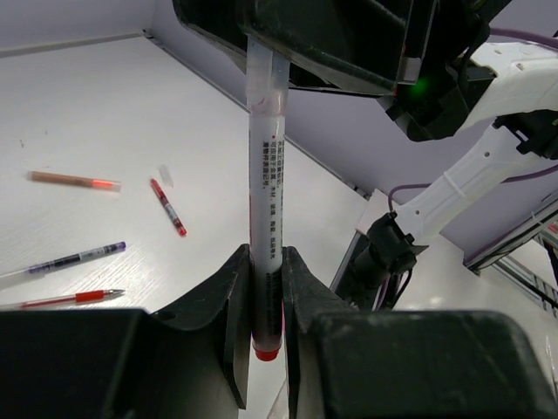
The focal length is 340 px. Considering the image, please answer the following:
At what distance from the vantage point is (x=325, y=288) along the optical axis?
0.09 m

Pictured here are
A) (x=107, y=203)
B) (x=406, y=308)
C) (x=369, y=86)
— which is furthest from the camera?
(x=406, y=308)

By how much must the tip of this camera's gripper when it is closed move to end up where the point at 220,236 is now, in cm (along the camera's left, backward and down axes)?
(9.3, -40.3, 1.8)

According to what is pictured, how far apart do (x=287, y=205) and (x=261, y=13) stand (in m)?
0.60

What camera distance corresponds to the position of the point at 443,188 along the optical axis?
47.6cm

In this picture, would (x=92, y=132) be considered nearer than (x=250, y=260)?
No

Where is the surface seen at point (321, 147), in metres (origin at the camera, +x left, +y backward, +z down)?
(-0.100, -0.858, -0.167)

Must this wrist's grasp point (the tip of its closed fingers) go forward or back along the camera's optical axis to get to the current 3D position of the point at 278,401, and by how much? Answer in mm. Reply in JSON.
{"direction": "forward", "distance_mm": 281}

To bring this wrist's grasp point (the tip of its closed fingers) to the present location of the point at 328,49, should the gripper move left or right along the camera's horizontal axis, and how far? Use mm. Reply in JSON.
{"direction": "right", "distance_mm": 18}

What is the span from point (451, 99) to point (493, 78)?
0.06 m

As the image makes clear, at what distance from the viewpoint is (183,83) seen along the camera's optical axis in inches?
30.92

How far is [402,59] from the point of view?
128 mm

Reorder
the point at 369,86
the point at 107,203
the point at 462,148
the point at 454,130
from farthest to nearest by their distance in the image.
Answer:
the point at 462,148 > the point at 107,203 > the point at 454,130 > the point at 369,86

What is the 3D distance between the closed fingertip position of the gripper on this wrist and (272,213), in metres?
0.04

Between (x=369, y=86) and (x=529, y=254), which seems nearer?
(x=369, y=86)

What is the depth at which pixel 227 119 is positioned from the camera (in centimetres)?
77.6

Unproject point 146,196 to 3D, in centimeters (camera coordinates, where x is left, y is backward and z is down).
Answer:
(21.2, -53.6, -2.8)

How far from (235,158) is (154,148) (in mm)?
161

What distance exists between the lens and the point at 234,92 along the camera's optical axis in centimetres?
88.2

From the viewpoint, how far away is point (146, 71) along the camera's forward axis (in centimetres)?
75.1

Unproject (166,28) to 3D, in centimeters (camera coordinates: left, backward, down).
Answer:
(29.6, -87.4, -48.1)

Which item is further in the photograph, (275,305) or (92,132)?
(92,132)

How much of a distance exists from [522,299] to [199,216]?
2.757ft

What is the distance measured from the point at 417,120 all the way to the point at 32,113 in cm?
58.0

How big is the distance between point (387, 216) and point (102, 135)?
0.49 m

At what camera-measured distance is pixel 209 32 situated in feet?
0.26

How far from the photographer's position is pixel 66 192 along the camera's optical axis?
47.7 cm
